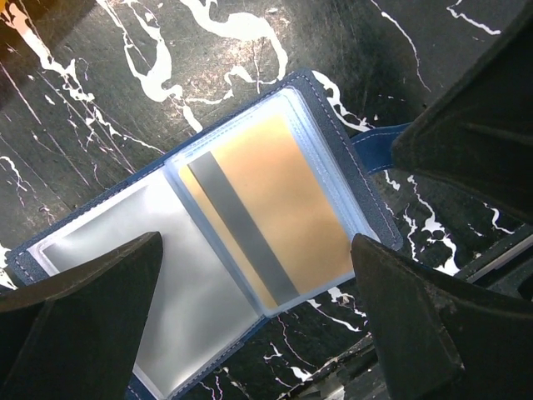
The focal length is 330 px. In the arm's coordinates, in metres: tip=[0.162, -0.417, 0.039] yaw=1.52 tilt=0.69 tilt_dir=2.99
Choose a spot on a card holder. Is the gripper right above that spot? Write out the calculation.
Card holder: at (258, 206)
Spot straight below the gripper: (254, 237)
Gap right in the picture ≈ 0.002 m
Gap up in the picture ≈ 0.015 m
Picture right, in the arm's axes = (cos(yaw), sin(yaw)) = (cos(1.52), sin(1.52)) = (0.051, 0.999)
Picture up, in the arm's axes = (-sin(yaw), cos(yaw)) = (-0.999, 0.051)
Move = gap right · picture right + gap up · picture up = 0.002 · (0.051, 0.999) + 0.015 · (-0.999, 0.051) = (-0.015, 0.003) m
Target = tip + move = (0.162, -0.417) + (-0.015, 0.003) = (0.147, -0.414) m
Length of the move = √((-0.015)² + 0.003²) = 0.015 m
Lined up (within 0.02 m)? 0.015 < 0.02, so yes
